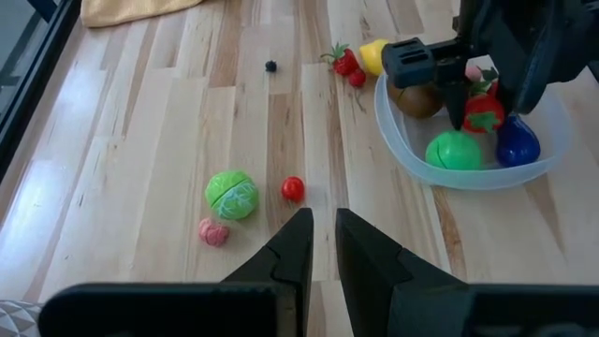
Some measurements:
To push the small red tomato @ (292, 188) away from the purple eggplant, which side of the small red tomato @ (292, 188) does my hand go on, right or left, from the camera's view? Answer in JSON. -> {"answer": "right"}
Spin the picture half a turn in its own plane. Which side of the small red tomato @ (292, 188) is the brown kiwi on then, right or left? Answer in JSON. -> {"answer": "left"}
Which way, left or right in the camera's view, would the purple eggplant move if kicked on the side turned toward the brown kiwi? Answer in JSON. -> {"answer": "right"}
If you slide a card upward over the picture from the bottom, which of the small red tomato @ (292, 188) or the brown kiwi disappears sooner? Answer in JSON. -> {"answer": "the small red tomato"}
